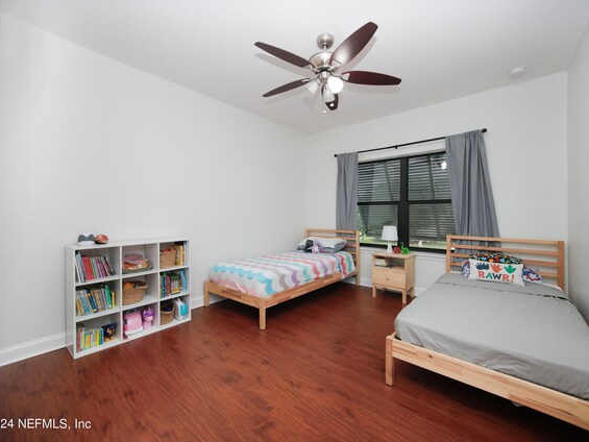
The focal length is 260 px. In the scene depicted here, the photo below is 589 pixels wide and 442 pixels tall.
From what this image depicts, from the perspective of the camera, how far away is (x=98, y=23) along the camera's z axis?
7.33 feet

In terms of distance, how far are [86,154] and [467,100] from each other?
14.5ft

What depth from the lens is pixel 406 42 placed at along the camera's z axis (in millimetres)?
2262

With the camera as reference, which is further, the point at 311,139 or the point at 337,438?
the point at 311,139

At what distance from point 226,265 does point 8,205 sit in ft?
6.36

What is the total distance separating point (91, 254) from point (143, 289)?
1.88 ft

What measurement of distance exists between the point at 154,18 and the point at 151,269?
2.25 meters

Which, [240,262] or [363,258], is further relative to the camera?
[363,258]

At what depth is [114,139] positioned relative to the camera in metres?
2.78

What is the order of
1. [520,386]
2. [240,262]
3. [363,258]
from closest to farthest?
[520,386], [240,262], [363,258]

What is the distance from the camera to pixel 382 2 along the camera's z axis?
1.85 metres

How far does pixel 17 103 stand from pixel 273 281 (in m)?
2.67

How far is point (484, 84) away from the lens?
297 cm

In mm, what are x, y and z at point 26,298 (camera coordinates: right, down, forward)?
(-2249, 657, 2329)

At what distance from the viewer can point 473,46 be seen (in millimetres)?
2288

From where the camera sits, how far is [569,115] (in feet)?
8.39

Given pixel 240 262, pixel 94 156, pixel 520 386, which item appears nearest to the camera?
pixel 520 386

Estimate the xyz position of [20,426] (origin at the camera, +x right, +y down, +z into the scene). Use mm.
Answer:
(-1551, 1172, 1570)

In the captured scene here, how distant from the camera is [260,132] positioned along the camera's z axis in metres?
4.20

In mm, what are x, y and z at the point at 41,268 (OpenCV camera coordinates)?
(-2185, 413, 2386)

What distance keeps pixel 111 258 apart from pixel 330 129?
382 cm

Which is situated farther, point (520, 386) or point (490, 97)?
point (490, 97)

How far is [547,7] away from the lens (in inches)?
72.1
